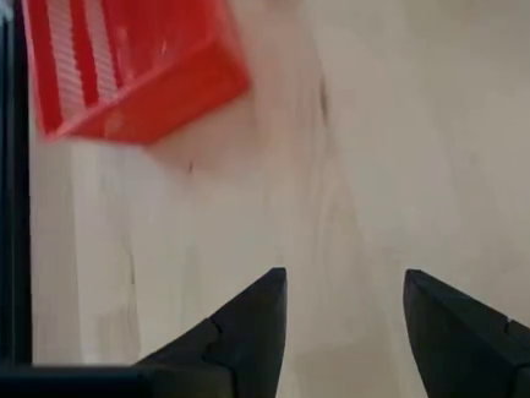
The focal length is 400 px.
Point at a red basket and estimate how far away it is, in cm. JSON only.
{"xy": [137, 65], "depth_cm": 26.6}
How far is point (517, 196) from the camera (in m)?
0.17
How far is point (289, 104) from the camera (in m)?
0.22
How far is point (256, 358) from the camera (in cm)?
7.0
